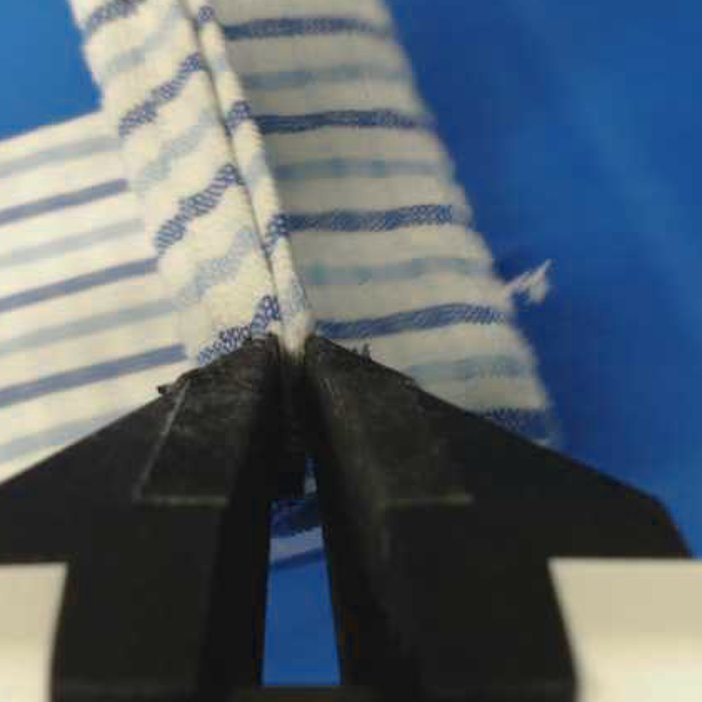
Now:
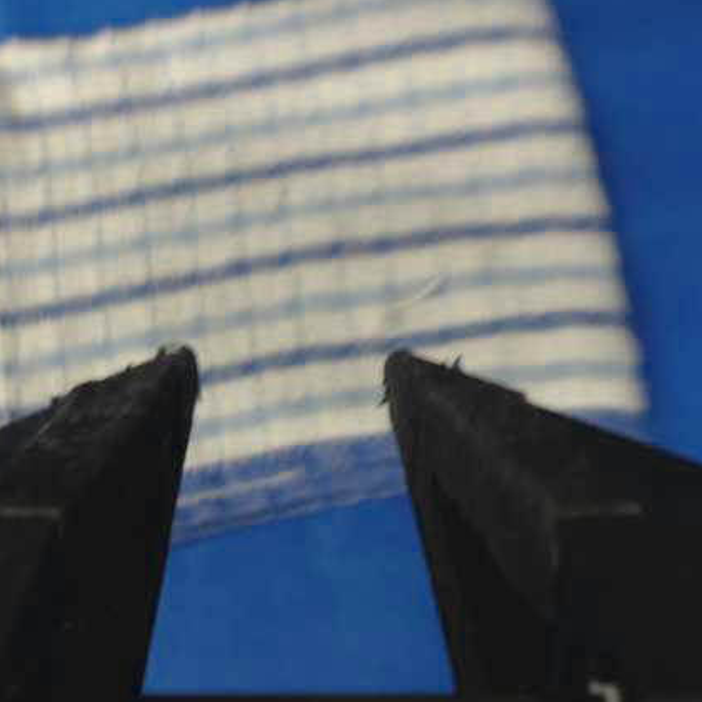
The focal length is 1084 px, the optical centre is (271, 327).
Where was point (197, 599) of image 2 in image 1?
out of view
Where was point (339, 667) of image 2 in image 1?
out of view
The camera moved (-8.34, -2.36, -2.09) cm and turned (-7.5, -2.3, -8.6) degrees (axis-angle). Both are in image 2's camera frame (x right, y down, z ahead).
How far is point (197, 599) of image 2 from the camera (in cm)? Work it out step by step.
Match in image 1: out of view, so can't triangulate
Estimated depth ≈ 28.6 cm
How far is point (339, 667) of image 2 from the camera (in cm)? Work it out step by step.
Match in image 1: out of view, so can't triangulate
Estimated depth ≈ 27.9 cm
